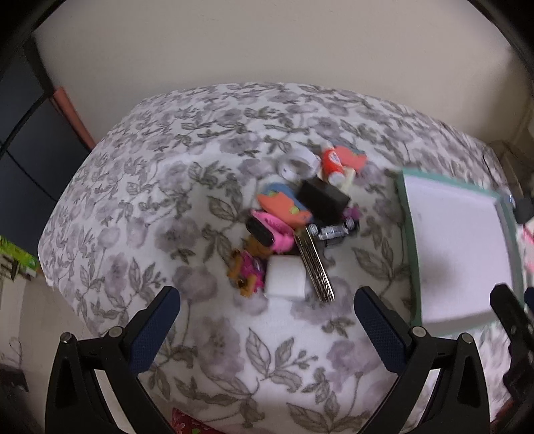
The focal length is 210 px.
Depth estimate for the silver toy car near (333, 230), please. 21.7 cm
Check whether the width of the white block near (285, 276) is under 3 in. Yes
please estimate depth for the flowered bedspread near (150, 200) 31.2 cm
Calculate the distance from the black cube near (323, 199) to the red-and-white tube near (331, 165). 6.1 cm
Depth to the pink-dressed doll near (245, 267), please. 21.6 cm
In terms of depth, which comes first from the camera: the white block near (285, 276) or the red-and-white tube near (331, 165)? The white block
